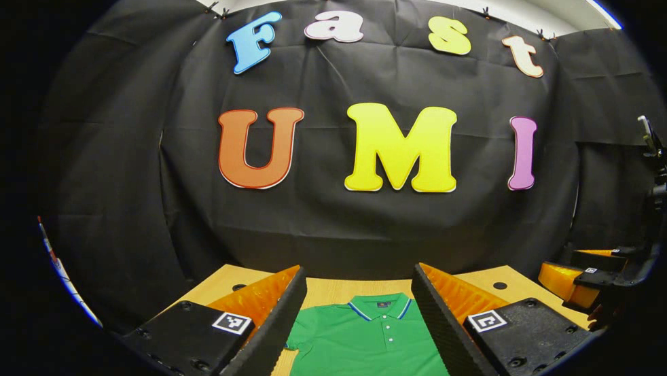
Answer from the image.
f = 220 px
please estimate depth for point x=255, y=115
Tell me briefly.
It's about 64.9 centimeters away.
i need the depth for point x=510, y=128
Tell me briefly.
Its depth is about 52.5 centimeters.
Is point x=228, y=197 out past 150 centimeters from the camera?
no
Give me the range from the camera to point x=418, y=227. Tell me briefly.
The camera is 61.0 centimeters from point x=418, y=227.
